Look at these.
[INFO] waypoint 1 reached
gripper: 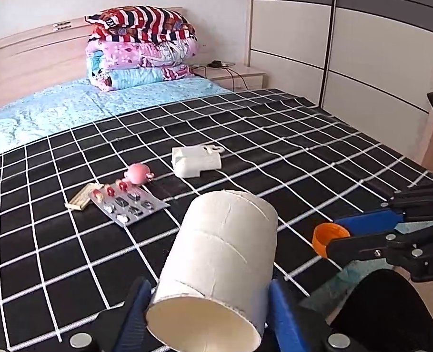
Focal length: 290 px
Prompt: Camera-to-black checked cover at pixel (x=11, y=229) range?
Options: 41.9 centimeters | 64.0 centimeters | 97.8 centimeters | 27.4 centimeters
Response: 27.4 centimeters

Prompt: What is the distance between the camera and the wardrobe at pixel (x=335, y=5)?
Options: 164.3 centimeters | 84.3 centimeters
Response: 164.3 centimeters

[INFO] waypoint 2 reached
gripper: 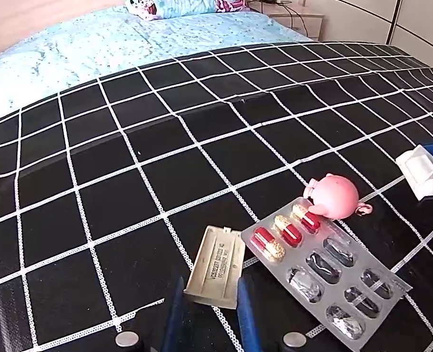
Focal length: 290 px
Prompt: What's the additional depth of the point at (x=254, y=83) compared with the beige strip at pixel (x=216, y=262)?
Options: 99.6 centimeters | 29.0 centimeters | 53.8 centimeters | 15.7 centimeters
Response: 15.7 centimeters

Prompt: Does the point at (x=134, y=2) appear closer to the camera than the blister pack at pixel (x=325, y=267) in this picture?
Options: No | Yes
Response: No

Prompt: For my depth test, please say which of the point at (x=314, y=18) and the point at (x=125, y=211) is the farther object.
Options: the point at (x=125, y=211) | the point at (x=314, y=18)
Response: the point at (x=314, y=18)

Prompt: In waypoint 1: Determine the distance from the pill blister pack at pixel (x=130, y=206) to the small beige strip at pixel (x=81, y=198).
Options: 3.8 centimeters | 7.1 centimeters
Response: 7.1 centimeters

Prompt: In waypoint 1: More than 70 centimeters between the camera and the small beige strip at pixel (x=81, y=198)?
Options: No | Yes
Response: No

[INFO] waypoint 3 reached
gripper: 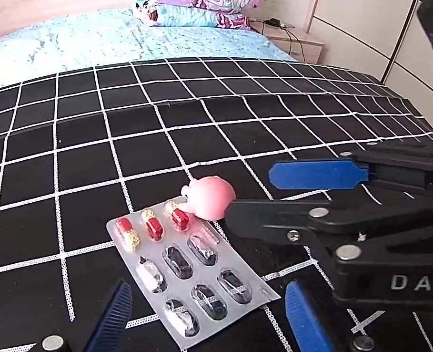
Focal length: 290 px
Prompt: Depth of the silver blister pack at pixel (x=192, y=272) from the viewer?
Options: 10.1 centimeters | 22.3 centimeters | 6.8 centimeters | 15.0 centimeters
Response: 15.0 centimeters

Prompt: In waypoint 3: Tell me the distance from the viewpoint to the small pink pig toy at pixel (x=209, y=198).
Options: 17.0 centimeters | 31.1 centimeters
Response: 17.0 centimeters

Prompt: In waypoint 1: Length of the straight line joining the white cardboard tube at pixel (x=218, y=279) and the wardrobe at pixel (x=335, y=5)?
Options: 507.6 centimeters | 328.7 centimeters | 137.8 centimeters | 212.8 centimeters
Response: 212.8 centimeters

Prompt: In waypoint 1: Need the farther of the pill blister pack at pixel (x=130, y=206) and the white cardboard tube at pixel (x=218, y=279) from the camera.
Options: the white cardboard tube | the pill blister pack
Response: the pill blister pack

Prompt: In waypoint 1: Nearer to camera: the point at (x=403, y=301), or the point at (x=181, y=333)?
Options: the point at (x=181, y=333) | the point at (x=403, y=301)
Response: the point at (x=181, y=333)

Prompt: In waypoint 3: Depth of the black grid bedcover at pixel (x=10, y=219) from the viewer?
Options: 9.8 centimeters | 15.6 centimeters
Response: 15.6 centimeters

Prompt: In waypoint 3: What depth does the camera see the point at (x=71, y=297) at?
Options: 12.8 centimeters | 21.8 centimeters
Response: 12.8 centimeters

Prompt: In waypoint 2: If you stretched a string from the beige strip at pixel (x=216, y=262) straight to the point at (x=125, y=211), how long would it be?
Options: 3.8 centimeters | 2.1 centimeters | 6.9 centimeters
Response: 6.9 centimeters

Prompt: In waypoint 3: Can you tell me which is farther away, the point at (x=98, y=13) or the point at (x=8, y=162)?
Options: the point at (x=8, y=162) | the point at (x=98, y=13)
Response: the point at (x=98, y=13)

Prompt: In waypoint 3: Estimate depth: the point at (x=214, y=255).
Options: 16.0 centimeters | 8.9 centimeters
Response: 16.0 centimeters

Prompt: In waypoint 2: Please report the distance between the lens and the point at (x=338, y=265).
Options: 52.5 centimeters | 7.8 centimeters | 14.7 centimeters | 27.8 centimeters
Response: 14.7 centimeters

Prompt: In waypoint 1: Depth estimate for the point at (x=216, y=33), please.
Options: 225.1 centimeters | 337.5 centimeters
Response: 225.1 centimeters

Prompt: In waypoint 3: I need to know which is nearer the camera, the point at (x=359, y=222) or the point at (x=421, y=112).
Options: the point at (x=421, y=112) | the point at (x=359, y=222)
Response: the point at (x=359, y=222)

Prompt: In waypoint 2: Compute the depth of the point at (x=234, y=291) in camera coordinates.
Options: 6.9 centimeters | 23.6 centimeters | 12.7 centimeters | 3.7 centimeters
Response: 12.7 centimeters

